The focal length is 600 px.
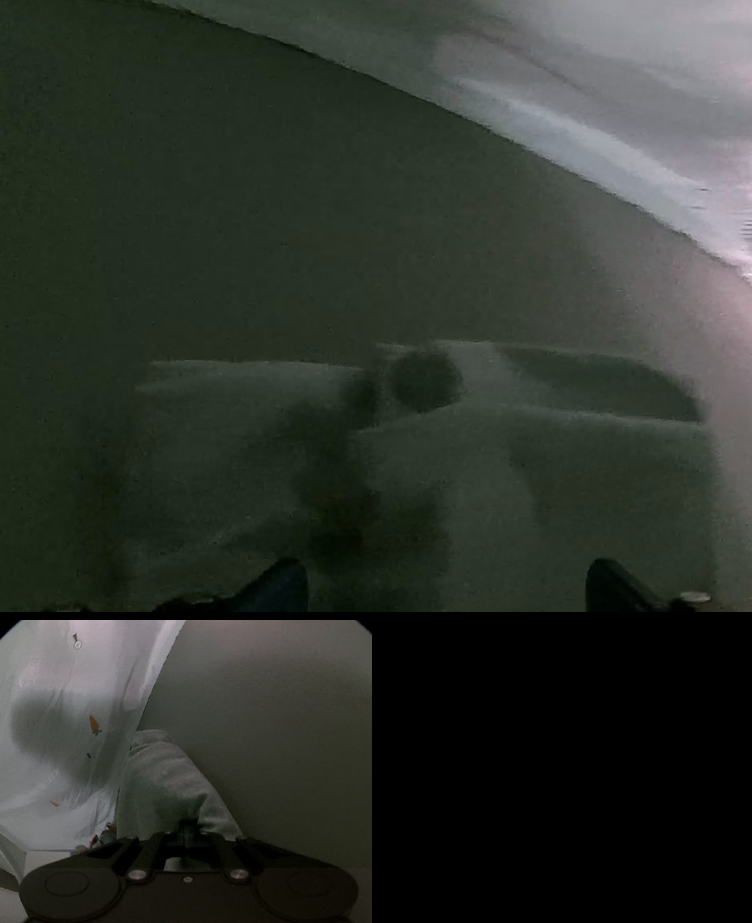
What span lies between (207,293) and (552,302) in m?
0.221

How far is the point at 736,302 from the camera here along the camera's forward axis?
591mm

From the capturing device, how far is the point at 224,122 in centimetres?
33.4

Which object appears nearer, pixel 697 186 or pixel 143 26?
pixel 143 26

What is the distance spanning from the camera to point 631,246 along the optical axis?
509 millimetres

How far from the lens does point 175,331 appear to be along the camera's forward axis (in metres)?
0.226

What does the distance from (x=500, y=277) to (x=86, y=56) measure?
294 mm

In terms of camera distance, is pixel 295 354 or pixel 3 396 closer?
pixel 3 396

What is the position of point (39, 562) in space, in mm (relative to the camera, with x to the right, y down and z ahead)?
(-103, 69, 147)

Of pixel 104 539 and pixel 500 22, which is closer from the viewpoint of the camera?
pixel 104 539

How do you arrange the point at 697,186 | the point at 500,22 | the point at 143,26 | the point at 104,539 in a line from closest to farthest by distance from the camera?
the point at 104,539
the point at 143,26
the point at 500,22
the point at 697,186

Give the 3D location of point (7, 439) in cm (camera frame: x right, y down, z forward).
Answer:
(-12.1, 3.6, 16.7)

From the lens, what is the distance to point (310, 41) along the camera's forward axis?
451 millimetres

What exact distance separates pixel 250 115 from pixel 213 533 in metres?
0.259

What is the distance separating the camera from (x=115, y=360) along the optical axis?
206 mm

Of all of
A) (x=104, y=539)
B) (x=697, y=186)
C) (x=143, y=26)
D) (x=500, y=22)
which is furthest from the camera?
(x=697, y=186)

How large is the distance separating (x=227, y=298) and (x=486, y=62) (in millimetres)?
337

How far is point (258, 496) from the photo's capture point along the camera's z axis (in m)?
0.185

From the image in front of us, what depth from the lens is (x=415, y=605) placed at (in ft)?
0.558

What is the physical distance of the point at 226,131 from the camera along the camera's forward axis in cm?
32.9

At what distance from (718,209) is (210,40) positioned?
560mm

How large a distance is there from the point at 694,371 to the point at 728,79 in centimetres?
28.0

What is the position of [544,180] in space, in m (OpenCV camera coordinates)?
(0.142, -0.112, 0.500)
